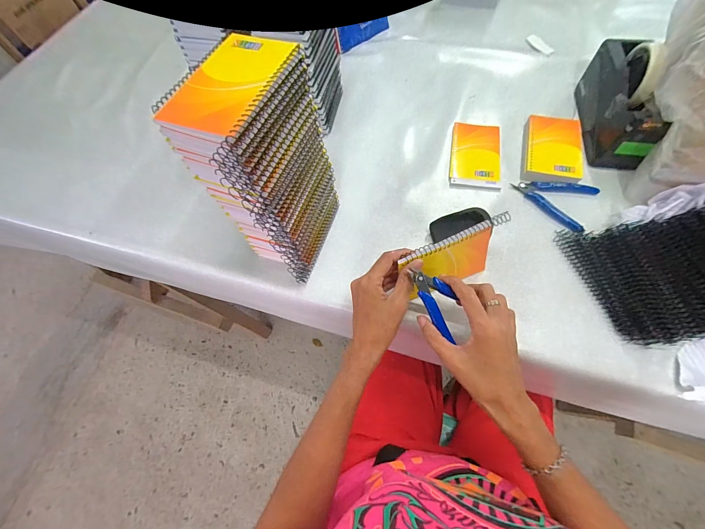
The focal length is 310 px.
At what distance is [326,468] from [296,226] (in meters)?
0.272

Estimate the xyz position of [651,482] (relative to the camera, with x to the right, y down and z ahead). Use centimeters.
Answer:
(87.6, 63.9, 91.9)

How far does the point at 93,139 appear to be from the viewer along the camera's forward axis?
1.989ft

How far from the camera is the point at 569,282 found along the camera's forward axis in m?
0.426

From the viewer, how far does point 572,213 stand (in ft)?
1.554

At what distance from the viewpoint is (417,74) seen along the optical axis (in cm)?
63.3

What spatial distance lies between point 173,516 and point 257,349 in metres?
0.536

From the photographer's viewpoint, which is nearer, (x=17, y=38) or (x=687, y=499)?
(x=17, y=38)

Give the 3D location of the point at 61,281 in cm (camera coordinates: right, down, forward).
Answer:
(-117.8, 7.0, 127.1)

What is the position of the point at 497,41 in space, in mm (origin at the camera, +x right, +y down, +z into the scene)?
(305, -470, 661)

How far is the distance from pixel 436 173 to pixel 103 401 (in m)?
1.329

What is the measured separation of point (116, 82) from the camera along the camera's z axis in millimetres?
677

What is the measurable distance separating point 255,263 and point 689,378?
21.85 inches

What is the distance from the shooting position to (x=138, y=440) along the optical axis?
41.46 inches

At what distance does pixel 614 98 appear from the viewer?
47.3 centimetres

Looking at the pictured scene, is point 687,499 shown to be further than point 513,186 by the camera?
Yes

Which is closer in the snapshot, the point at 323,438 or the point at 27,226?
the point at 323,438

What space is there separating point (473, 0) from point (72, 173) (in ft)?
2.951

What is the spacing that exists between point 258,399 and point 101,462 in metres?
0.517

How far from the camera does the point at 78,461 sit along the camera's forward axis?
1012mm

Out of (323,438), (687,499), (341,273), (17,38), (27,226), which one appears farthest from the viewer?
(687,499)

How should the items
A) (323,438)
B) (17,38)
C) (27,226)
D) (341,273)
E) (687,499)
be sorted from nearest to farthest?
(323,438), (341,273), (27,226), (17,38), (687,499)

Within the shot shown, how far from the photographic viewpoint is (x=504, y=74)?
61.1 cm
